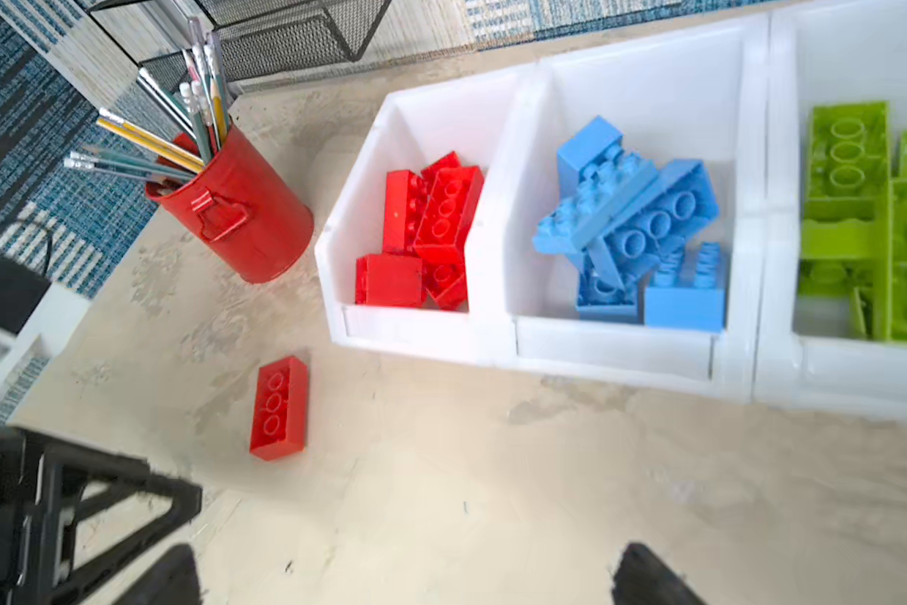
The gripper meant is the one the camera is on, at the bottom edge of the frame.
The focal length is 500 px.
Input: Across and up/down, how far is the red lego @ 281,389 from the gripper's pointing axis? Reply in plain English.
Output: The sideways and vertical offset from the gripper's axis to the red lego @ 281,389 is 8.8 cm left and 12.8 cm down.
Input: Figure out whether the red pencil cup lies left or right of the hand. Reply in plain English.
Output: Going by the photo, left.
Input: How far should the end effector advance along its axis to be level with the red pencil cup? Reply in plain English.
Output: 33.2 cm along the approach axis.
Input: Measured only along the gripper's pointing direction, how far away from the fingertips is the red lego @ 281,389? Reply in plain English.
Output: 23.2 cm or so.
